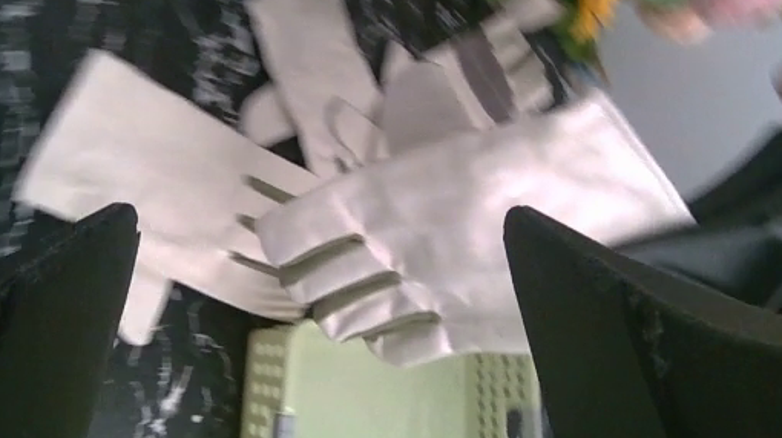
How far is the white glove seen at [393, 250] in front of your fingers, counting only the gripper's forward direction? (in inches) 3.0
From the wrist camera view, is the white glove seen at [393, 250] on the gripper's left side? no
